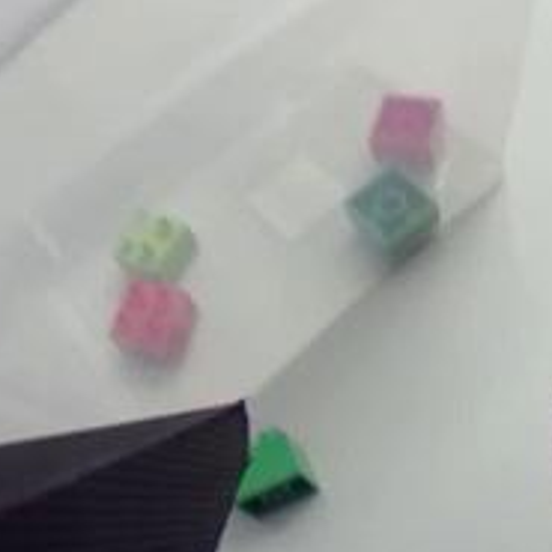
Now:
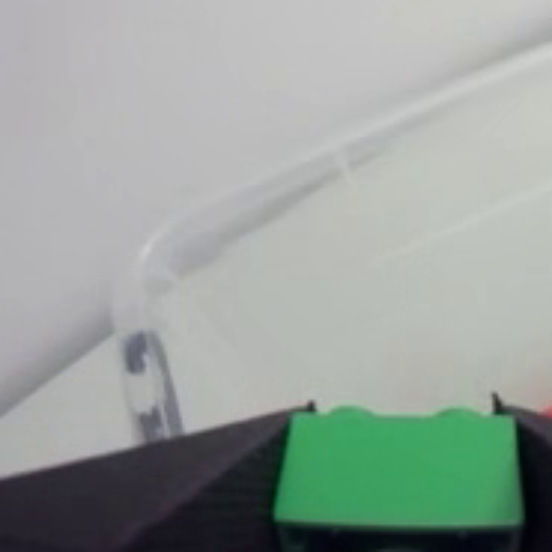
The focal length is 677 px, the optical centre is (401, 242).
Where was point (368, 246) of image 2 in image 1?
out of view
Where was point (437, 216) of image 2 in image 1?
out of view
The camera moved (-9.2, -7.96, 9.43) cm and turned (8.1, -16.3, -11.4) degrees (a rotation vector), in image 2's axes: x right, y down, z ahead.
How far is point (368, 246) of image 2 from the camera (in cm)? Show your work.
In image 1: out of view, so can't triangulate
Estimated depth: about 18.9 cm
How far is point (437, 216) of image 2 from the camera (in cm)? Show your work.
In image 1: out of view, so can't triangulate
Estimated depth: about 19.3 cm
